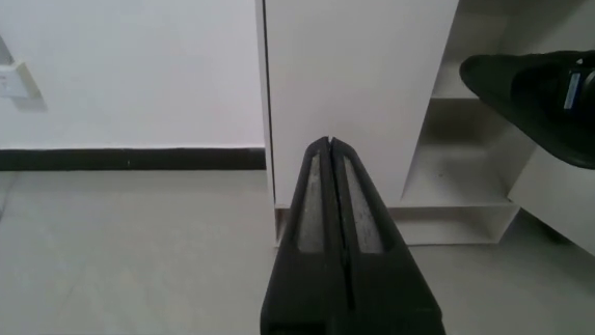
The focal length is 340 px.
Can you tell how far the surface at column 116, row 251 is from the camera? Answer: 24.5 in.
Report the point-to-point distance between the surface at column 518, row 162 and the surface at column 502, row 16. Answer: 10.1 in.
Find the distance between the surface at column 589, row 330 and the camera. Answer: 21.9 in.
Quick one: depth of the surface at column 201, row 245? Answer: 25.0 in.
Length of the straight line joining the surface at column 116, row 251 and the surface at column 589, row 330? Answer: 33.0 in.
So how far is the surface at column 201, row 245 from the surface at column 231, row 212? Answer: 3.5 in.
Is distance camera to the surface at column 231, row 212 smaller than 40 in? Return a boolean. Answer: True
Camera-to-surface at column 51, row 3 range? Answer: 21.8 in.
